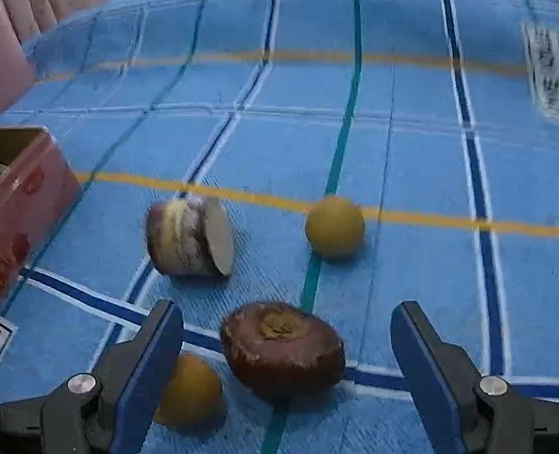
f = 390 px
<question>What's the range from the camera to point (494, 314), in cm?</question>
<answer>About 13 centimeters.</answer>
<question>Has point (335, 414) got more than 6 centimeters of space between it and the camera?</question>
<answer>Yes</answer>
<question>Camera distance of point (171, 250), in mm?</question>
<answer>It's about 150 millimeters away.</answer>
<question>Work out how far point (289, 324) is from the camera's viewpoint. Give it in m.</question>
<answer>0.12 meters.</answer>
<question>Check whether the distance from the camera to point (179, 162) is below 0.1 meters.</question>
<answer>No</answer>
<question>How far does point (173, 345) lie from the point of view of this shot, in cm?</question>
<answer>Around 11 centimeters.</answer>
